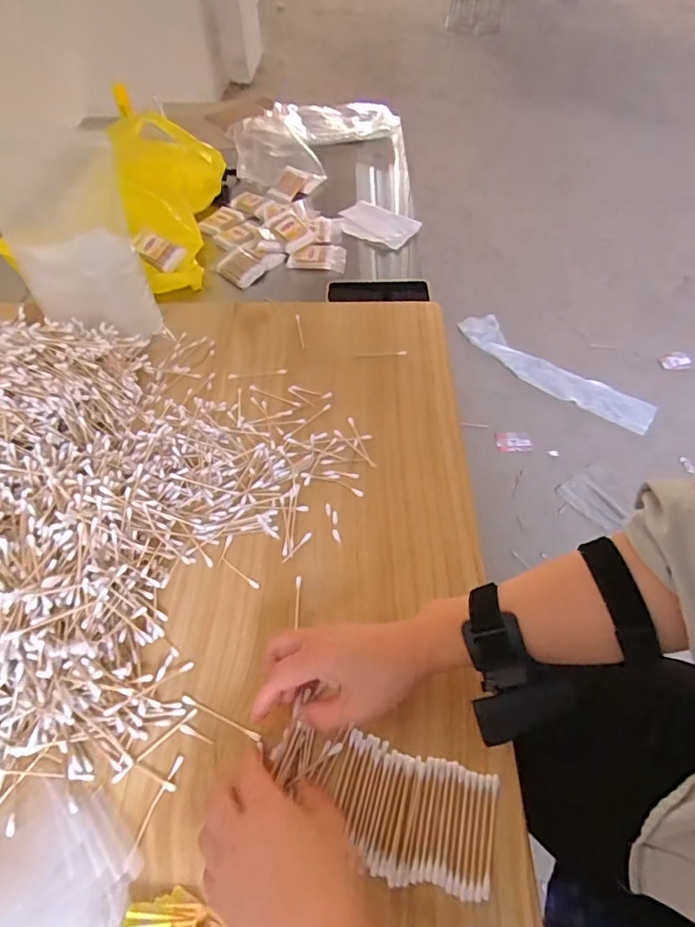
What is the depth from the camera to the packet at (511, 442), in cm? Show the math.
Edge pixels: (495, 443), (532, 443)
Actual span parallel to the image plane ≈ 9.0 cm
Span in the image = 532 − 495 = 37 px
Focal length ≈ 490 px
Depth = focal length × actual span ÷ span in the image = 490 × 9.0 ÷ 37 = 119.2 cm
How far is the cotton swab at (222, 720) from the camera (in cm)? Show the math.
Edge pixels: (181, 698), (260, 740)
Actual span parallel to the image plane ≈ 7.1 cm
Span in the image = √((260 − 181)² + (740 − 698)²) = 89 px
Depth = focal length × actual span ÷ span in the image = 490 × 7.1 ÷ 89 = 39.1 cm
